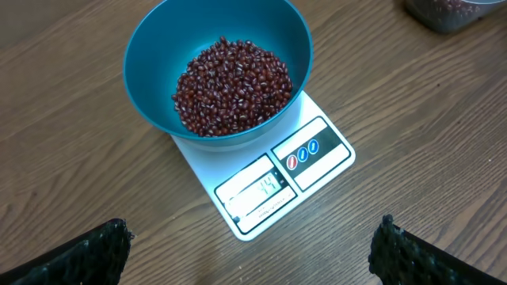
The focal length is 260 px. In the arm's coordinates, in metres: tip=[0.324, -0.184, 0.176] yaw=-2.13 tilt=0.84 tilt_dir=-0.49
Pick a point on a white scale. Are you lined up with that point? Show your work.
White scale: pixel (261, 175)
Where the gripper would land if it went straight down: (266, 242)
Offset right in the image ≈ -0.003 m
Offset up in the image ≈ 0.065 m
Image right, in the arm's axes = (cos(yaw), sin(yaw)) = (cos(-2.13), sin(-2.13)) = (-0.531, -0.848)
Image up, in the arm's axes = (-sin(yaw), cos(yaw)) = (0.848, -0.531)
Move = offset right × image right + offset up × image up = -0.003 × (-0.531, -0.848) + 0.065 × (0.848, -0.531) = (0.057, -0.032) m
New position = tip + move = (0.324, -0.184) + (0.057, -0.032) = (0.381, -0.216) m
Distance to move = √(0.057² + (-0.032)²) = 0.065 m
Lined up (within 0.02 m)? 0.065 ≥ 0.02, so no
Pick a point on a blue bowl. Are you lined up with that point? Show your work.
Blue bowl: pixel (182, 27)
Where the gripper would land if it went straight down: (266, 242)
Offset right in the image ≈ -0.084 m
Offset up in the image ≈ 0.214 m
Image right, in the arm's axes = (cos(yaw), sin(yaw)) = (cos(-2.13), sin(-2.13)) = (-0.531, -0.848)
Image up, in the arm's axes = (-sin(yaw), cos(yaw)) = (0.848, -0.531)
Move = offset right × image right + offset up × image up = -0.084 × (-0.531, -0.848) + 0.214 × (0.848, -0.531) = (0.226, -0.042) m
New position = tip + move = (0.324, -0.184) + (0.226, -0.042) = (0.550, -0.226) m
Distance to move = √(0.226² + (-0.042)²) = 0.230 m
Lined up (within 0.02 m)? 0.230 ≥ 0.02, so no
